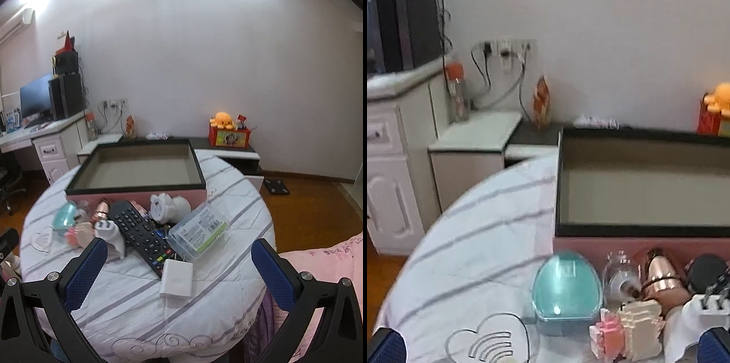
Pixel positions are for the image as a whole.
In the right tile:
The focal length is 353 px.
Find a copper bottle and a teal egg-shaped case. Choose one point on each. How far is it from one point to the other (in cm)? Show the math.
Copper bottle: pixel (663, 278), depth ≈ 26.8 cm
Teal egg-shaped case: pixel (566, 290), depth ≈ 26.7 cm
Gap across the image ≈ 7.8 cm
Depth gap = 26.8 - 26.7 = 0.1 cm
Straight-line distance = √(gap across the image² + depth gap²) = √(7.8² + 0.1²) = 7.8 cm
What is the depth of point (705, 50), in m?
1.267
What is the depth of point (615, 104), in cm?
147.9
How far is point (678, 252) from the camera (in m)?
0.306
